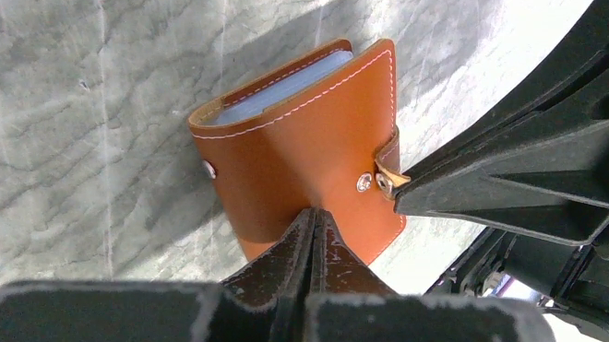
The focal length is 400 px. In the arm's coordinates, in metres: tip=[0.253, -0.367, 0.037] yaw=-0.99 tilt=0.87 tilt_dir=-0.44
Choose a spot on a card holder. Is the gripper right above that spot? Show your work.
Card holder: at (294, 157)
Where the gripper would land: (274, 193)
Gap right in the picture ~ -0.009 m (measured parallel to the ground, though from here the point appears right of the landing spot)
Gap up in the picture ~ 0.028 m
Picture right, in the arm's axes = (cos(yaw), sin(yaw)) = (cos(-0.99), sin(-0.99)) = (0.549, -0.836)
Picture up, in the arm's axes = (-sin(yaw), cos(yaw)) = (0.836, 0.549)
Move = gap right * picture right + gap up * picture up = -0.009 * (0.549, -0.836) + 0.028 * (0.836, 0.549) = (0.018, 0.023) m
Goal = tip + move = (0.253, -0.367) + (0.018, 0.023) = (0.271, -0.344) m
Distance to move = sqrt(0.018**2 + 0.023**2) = 0.029 m
Lined up (within 0.02 m)? 0.029 >= 0.02, so no
